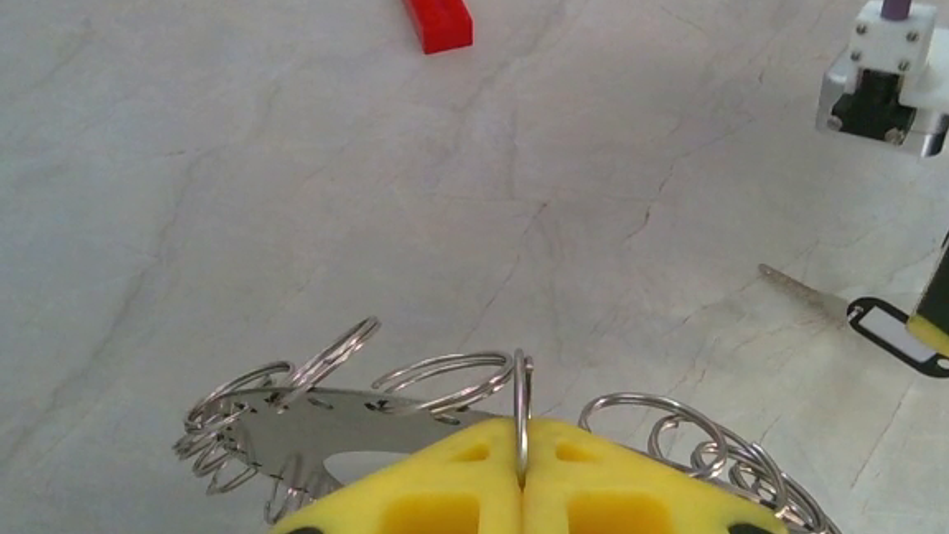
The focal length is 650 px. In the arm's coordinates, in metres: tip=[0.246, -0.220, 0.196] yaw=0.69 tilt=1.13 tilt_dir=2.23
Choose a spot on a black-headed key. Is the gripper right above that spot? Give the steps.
Black-headed key: pixel (857, 310)
Spot straight below the gripper: below the picture
Error right in the picture ~ 0.169 m
Error up in the picture ~ 0.122 m
Picture right, in the arm's axes = (cos(yaw), sin(yaw)) = (cos(0.69), sin(0.69)) = (0.771, 0.637)
Picture up, in the arm's axes = (-sin(yaw), cos(yaw)) = (-0.637, 0.771)
Move = error right * picture right + error up * picture up = 0.169 * (0.771, 0.637) + 0.122 * (-0.637, 0.771) = (0.053, 0.202) m
New position = tip + move = (0.246, -0.220) + (0.053, 0.202) = (0.299, -0.018) m
Distance to move = sqrt(0.053**2 + 0.202**2) = 0.209 m
Lined up (within 0.02 m)? 0.209 >= 0.02, so no
